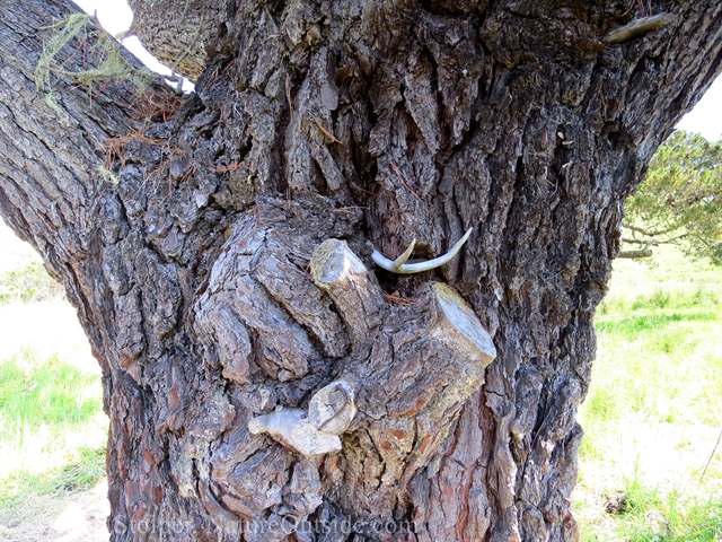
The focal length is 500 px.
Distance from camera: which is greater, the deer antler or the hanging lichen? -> the hanging lichen
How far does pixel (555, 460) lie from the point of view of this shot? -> 110.5cm
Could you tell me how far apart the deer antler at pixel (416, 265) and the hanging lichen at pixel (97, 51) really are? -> 96.2cm
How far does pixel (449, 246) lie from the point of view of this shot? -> 105.2cm
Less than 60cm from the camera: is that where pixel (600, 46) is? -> nope
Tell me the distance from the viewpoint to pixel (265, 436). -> 97.2cm
